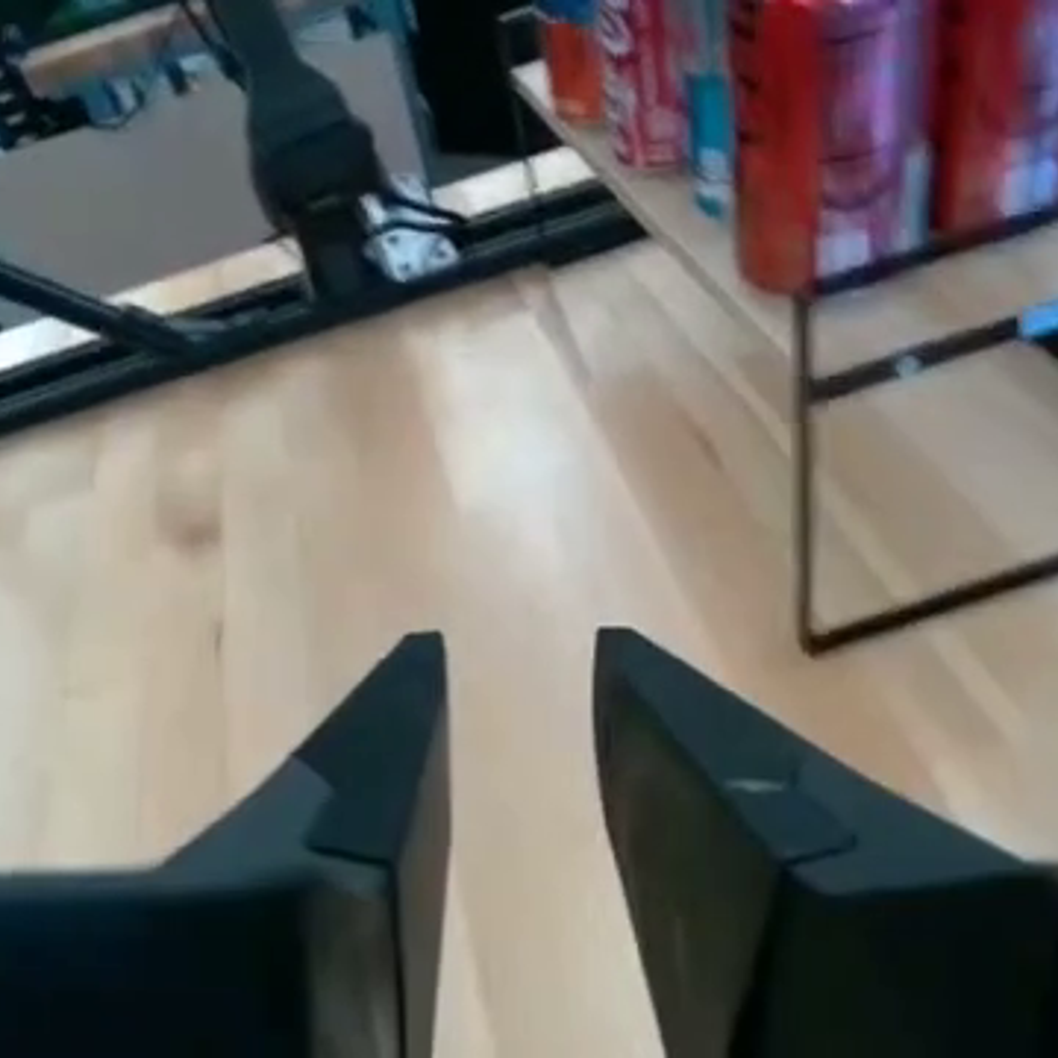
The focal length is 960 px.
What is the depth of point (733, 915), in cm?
6.8
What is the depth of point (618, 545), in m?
0.497
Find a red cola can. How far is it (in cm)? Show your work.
Location: (824, 54)
Endpoints: (739, 146), (927, 146)
Apparent size = 927 - 739 = 188 px
Real size ≈ 6.1 cm
Distance = focal length · real size / apparent size = 960 · 6.1 / 188 = 31.1 cm
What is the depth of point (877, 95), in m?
0.299
